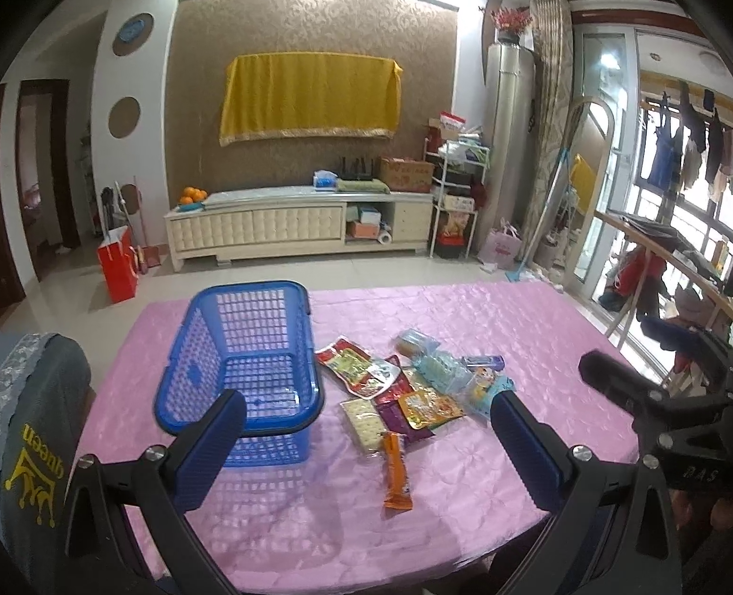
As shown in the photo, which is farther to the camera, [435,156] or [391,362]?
[435,156]

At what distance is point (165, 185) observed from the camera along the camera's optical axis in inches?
58.49

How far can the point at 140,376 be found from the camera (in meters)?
0.37

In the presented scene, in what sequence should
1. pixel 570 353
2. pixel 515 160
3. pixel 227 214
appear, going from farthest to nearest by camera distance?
1. pixel 515 160
2. pixel 227 214
3. pixel 570 353

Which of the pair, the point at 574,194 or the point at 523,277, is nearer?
the point at 523,277

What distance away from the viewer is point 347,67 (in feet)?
4.50

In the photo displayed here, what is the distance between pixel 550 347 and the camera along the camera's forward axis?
52.0 cm

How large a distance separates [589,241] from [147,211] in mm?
3044

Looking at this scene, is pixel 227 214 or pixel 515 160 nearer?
pixel 227 214

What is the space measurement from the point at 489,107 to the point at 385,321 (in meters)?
1.86

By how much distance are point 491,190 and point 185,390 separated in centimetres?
197.8

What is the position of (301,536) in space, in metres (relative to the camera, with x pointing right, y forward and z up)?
(-0.069, 0.220, -0.250)

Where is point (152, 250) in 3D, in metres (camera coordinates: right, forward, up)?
(-1.514, 1.615, 0.342)

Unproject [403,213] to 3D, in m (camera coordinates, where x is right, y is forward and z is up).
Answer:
(0.227, 1.735, 0.521)

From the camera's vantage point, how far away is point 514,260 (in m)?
1.90

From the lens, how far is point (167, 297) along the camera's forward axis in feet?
4.20

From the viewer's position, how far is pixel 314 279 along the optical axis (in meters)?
1.52

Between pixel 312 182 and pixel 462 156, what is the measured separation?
990 mm

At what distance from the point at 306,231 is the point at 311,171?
469 millimetres

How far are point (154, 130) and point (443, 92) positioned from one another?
1.98m

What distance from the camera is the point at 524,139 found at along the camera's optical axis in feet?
5.08

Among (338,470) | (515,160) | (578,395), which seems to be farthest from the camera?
(515,160)

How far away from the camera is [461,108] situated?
168.7 cm
